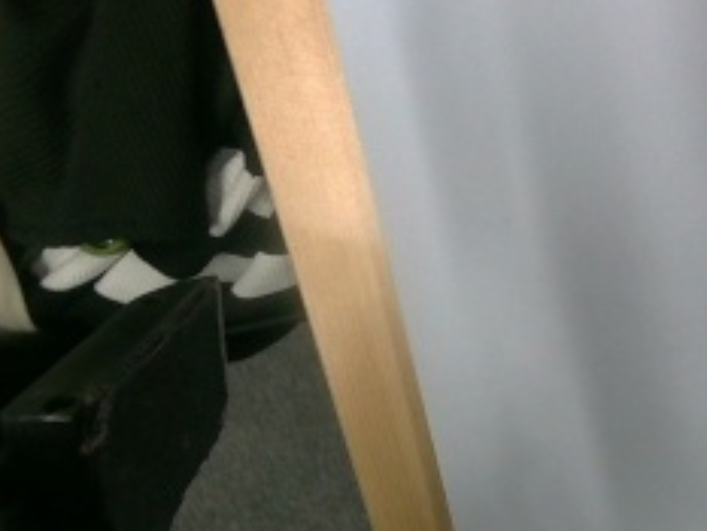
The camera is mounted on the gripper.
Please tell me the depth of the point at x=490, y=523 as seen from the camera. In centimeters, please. It's roughly 20.3 cm from the lens.
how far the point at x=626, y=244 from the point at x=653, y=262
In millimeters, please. 9 mm or so.
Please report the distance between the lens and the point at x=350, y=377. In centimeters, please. Its depth is about 22.3 cm.
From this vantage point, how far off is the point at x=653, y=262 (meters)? 0.169 m from the camera.
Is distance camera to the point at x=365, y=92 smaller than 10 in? Yes.
